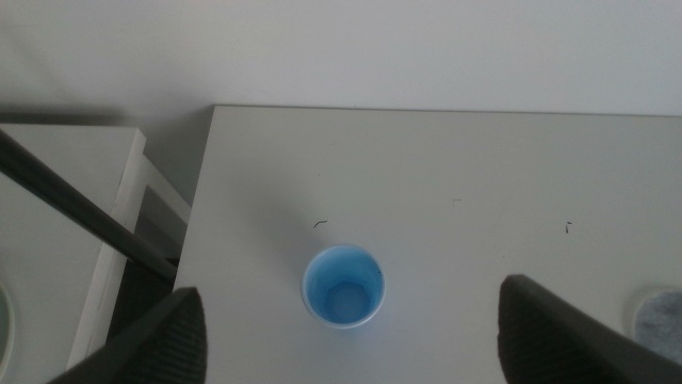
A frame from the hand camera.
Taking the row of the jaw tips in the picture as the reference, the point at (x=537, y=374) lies below it.
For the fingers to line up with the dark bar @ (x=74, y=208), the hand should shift 0.192 m to the left.
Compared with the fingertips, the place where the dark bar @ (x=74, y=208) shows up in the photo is higher.
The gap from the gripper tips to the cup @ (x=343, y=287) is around 0.372 m.
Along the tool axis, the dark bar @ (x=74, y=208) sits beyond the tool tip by 0.216 m.
